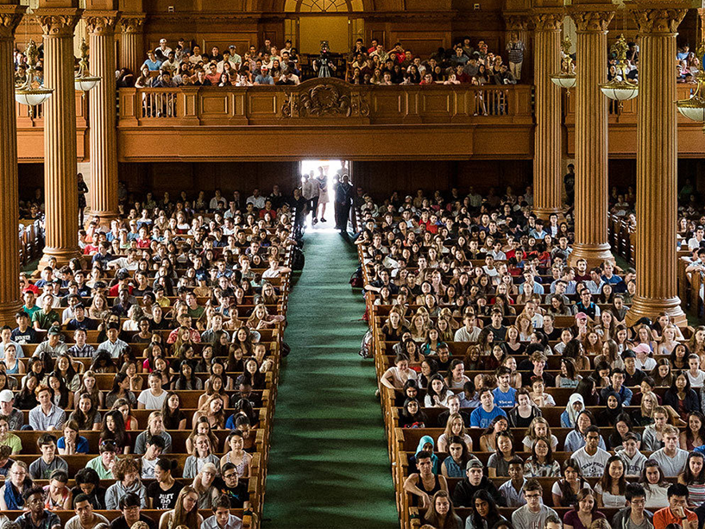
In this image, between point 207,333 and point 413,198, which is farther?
point 413,198

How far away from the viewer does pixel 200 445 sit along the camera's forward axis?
10154mm

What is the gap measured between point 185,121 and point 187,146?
22.8 inches

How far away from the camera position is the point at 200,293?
16.8 m

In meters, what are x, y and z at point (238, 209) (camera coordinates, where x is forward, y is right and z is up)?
(26.98, -2.67, 1.29)

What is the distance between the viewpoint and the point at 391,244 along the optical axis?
2107cm

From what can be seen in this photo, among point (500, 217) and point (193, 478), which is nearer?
point (193, 478)

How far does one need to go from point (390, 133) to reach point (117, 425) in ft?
55.1

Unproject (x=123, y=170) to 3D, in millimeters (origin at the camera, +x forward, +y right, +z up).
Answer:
(30636, -6074, 2499)

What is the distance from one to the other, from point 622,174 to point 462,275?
15.1m

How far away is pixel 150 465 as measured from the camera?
10.1 metres

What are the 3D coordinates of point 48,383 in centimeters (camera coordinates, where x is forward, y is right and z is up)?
(1195, -315, -123)

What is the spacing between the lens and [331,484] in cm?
1248

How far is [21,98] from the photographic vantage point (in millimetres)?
19710

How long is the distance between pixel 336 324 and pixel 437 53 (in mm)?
11005

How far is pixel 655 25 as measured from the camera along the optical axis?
610 inches

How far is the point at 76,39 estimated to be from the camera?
3079cm

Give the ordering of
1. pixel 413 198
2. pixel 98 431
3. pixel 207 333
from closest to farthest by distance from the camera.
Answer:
pixel 98 431 < pixel 207 333 < pixel 413 198

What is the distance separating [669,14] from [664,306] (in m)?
4.01

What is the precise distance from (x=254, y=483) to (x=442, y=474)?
167cm

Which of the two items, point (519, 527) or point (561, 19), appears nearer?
point (519, 527)

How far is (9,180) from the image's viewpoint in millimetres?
16202

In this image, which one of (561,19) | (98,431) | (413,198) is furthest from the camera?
(413,198)
